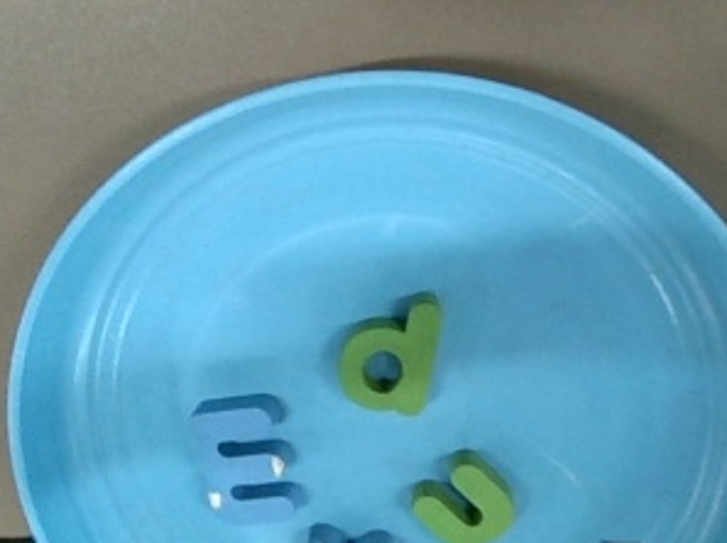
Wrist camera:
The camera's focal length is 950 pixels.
How far does the point at (223, 441) lie from the point of view of this shot in cm? Digits only. -> 26.1
From where the camera is, is the point at (302, 309) the more distant one compared to the point at (167, 145)? -> Yep.
How far does the point at (412, 267) lie from the point of view of this shot in cm? Digits only. -> 24.6
what is distance of the point at (20, 375) to the camera
Measure in cm. Digits only. -> 24.0
Range to the point at (260, 353) in cm? Digits only. -> 25.8
distance camera the point at (569, 177)
Measure in cm. Digits only. -> 23.0
